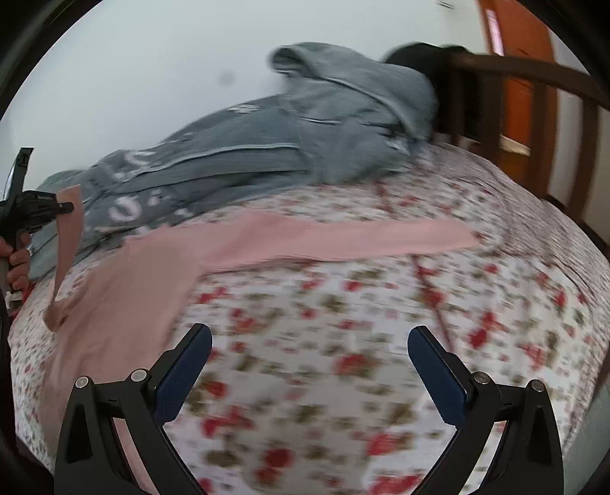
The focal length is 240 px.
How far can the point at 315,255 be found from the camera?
0.291 metres

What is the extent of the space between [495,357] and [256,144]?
1.646 feet

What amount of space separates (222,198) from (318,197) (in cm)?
21.1

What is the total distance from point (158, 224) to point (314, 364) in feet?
1.626

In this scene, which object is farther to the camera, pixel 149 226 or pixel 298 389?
pixel 149 226

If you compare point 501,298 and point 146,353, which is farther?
point 146,353

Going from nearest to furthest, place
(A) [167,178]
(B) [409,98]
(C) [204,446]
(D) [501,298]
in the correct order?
(C) [204,446]
(D) [501,298]
(B) [409,98]
(A) [167,178]

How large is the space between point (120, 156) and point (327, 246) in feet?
2.340

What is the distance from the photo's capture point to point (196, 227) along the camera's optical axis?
0.429 metres

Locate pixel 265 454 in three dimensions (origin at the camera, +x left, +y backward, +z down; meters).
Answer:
(0.031, -0.120, 0.136)

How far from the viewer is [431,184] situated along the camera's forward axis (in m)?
0.406

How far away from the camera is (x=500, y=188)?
0.318 m

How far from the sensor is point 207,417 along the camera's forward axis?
14.2 cm

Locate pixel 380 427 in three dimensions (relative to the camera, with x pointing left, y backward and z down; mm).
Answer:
(-48, -123, 113)

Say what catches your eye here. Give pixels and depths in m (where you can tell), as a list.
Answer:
- wall (133, 76)
- garment (126, 304): 0.270 m
- folded blanket (267, 153): 0.437 m
- bed (342, 342): 0.183 m

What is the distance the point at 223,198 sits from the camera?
0.474m

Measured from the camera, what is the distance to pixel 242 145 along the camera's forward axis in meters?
0.423

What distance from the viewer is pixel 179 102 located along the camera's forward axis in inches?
22.42
